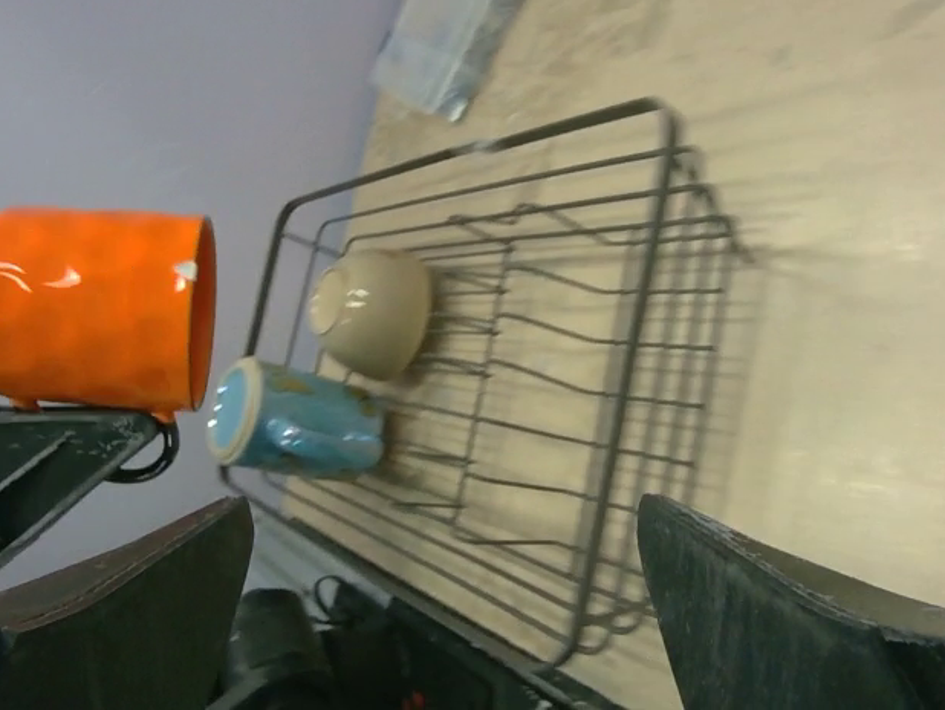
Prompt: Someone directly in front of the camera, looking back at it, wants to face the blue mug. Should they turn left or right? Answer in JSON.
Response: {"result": "right"}

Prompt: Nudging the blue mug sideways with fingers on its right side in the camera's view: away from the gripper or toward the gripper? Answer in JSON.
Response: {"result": "away from the gripper"}

